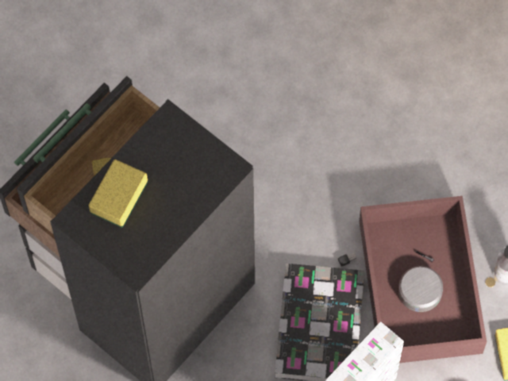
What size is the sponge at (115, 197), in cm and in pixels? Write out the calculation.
Physical span: about 9.9 cm
Endpoints: (104, 218), (132, 167)
Span in the image = sqrt((132 - 104)^2 + (218 - 167)^2) = 58 px
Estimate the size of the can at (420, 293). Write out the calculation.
Physical span: about 8.9 cm
Endpoints: (420, 266), (420, 311)
Span in the image = 311 - 266 = 45 px
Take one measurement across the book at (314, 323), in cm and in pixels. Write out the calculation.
Physical span: about 15.1 cm
Endpoints: (280, 320), (358, 327)
Span in the image = sqrt((358 - 280)^2 + (327 - 320)^2) = 78 px
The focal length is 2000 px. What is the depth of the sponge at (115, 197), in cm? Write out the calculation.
Depth = focal length * physical span / span in the image = 2000 * 9.9 / 58 = 341.4 cm
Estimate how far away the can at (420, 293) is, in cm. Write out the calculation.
Depth = focal length * physical span / span in the image = 2000 * 8.9 / 45 = 395.6 cm
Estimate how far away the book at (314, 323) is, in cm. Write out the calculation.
Depth = focal length * physical span / span in the image = 2000 * 15.1 / 78 = 387.2 cm
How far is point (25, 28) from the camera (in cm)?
412.5
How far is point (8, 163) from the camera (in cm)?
401.0
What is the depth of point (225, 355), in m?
3.855
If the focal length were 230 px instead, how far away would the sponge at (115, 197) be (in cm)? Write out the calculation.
Depth = focal length * physical span / span in the image = 230 * 9.9 / 58 = 39.3 cm
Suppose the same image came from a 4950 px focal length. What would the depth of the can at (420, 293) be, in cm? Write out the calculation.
Depth = focal length * physical span / span in the image = 4950 * 8.9 / 45 = 979.0 cm
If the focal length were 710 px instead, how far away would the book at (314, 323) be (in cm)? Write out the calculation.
Depth = focal length * physical span / span in the image = 710 * 15.1 / 78 = 137.4 cm
